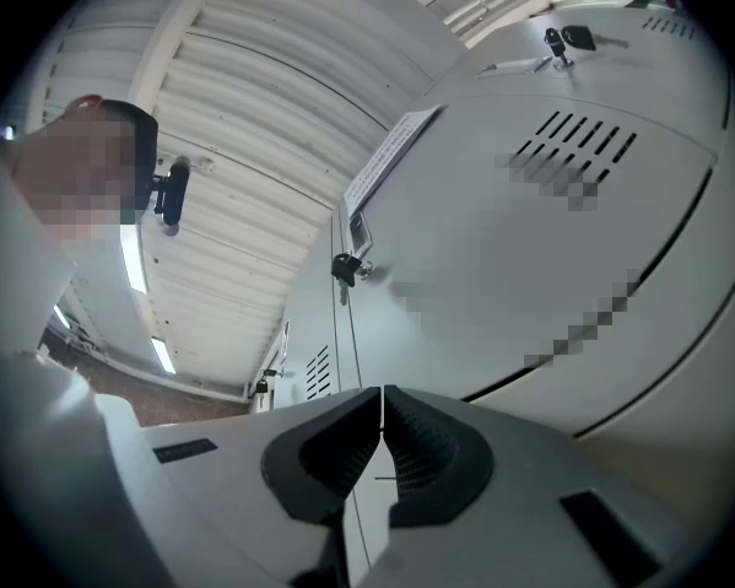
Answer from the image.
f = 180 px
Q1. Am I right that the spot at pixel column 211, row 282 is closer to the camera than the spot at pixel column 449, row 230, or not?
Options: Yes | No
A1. No

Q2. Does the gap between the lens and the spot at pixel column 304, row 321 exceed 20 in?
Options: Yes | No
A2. No

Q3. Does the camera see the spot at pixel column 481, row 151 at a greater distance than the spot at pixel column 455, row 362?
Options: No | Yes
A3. Yes

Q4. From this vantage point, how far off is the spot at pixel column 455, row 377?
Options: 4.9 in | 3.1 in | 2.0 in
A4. 3.1 in

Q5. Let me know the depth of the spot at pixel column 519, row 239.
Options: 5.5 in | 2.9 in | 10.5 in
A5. 2.9 in

